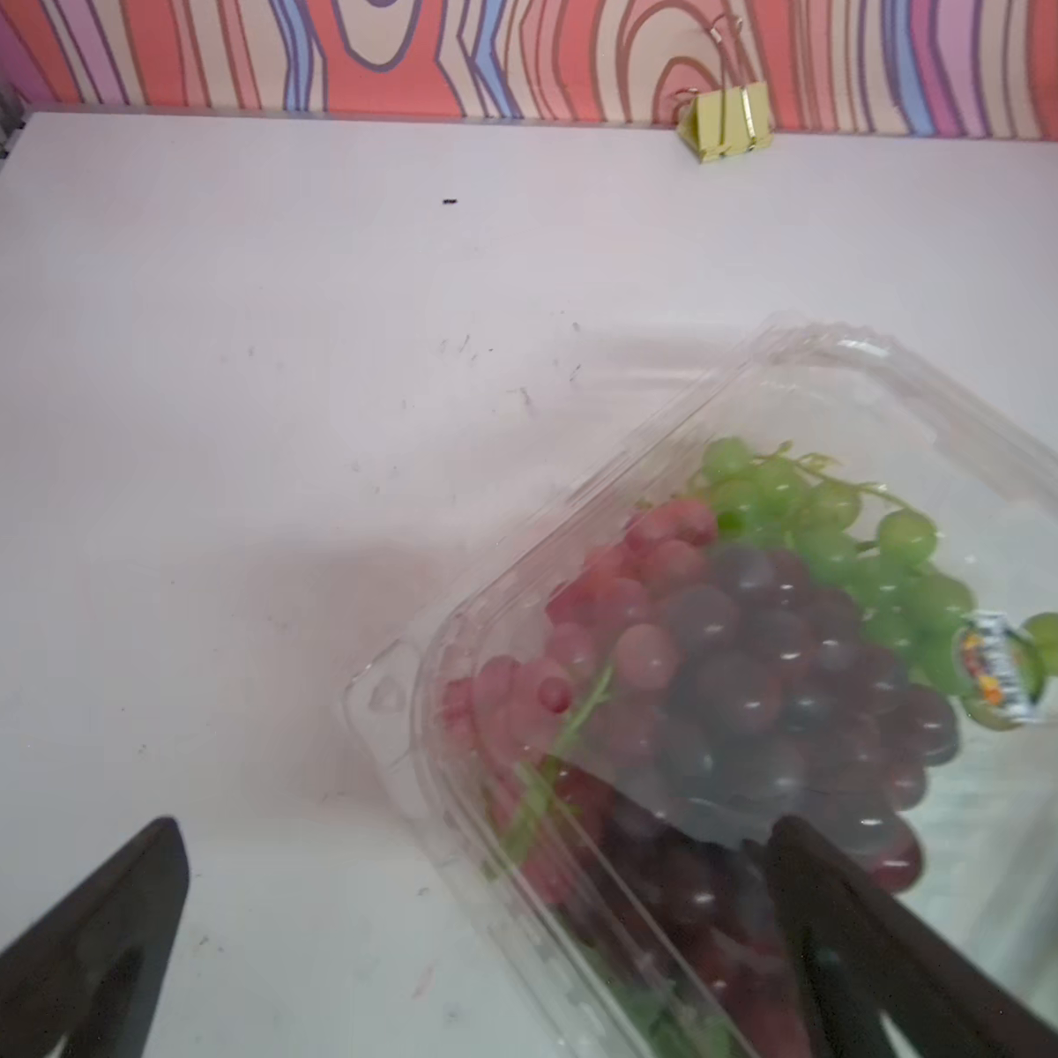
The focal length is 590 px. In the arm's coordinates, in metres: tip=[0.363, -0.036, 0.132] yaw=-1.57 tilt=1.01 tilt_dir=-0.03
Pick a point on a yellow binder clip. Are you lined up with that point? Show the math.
Yellow binder clip: at (720, 119)
Going straight down, the gripper lands at: (457, 878)
Offset right in the picture ≈ 0.157 m
Offset up in the picture ≈ 0.378 m
Picture right, in the arm's axes = (cos(yaw), sin(yaw)) = (cos(-1.57), sin(-1.57)) = (0.001, -1.000)
Picture up, in the arm's axes = (-sin(yaw), cos(yaw)) = (1.000, 0.001)
Move = offset right × picture right + offset up × picture up = 0.157 × (0.001, -1.000) + 0.378 × (1.000, 0.001) = (0.378, -0.157) m
Target = tip + move = (0.363, -0.036) + (0.378, -0.157) = (0.741, -0.193) m
Length of the move = √(0.378² + (-0.157)²) = 0.409 m
Lined up (within 0.02 m)? 0.409 ≥ 0.02, so no
